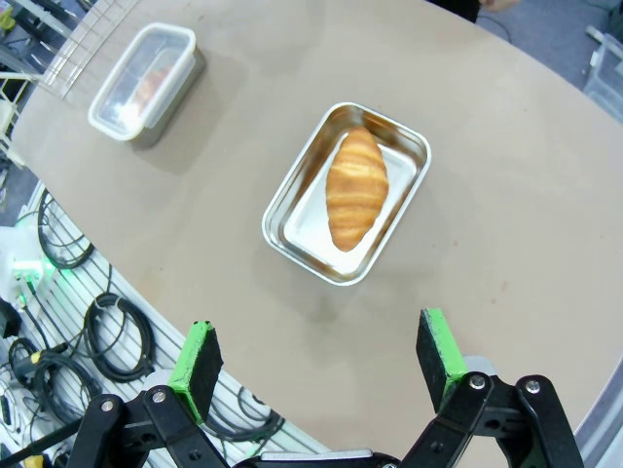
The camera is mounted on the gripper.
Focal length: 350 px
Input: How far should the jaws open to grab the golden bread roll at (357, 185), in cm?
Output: 6.8 cm
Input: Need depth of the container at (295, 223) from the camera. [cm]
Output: 42.9 cm
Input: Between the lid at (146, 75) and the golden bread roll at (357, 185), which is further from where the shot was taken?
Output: The lid
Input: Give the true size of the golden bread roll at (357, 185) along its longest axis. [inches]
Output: 5.3 in
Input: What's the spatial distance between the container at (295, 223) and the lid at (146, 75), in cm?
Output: 36.3 cm
